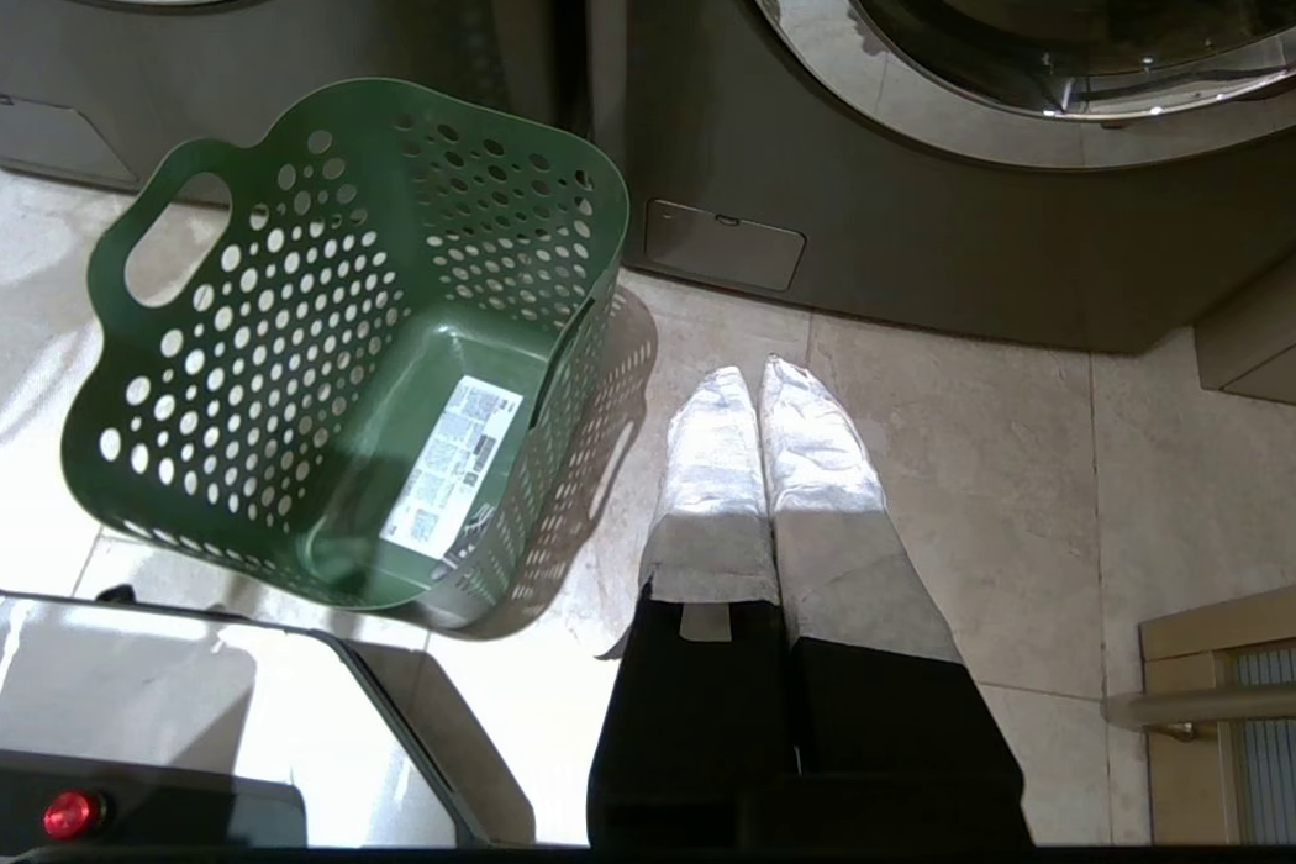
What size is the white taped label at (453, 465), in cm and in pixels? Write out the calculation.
Actual size ≈ 19.1 cm
Opposite edges: (411, 548), (494, 385)
Size in the image = √((494 − 411)² + (548 − 385)²) = 183 px
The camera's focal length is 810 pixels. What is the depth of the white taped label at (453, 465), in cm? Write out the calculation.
Depth = focal length × actual size ÷ size in the image = 810 × 19.1 ÷ 183 = 84.5 cm
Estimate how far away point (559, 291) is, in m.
0.817
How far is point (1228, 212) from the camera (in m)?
0.676
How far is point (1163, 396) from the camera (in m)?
0.920
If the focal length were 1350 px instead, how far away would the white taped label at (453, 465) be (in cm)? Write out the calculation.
Depth = focal length × actual size ÷ size in the image = 1350 × 19.1 ÷ 183 = 140.9 cm
